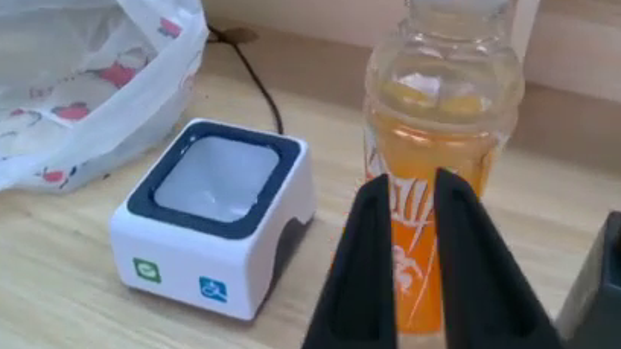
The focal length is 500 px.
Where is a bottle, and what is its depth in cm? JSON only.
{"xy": [445, 80], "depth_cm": 19.2}
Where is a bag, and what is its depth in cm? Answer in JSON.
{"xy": [49, 32], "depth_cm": 55.6}
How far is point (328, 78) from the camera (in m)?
0.55
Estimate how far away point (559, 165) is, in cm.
44.8
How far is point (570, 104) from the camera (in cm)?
51.7
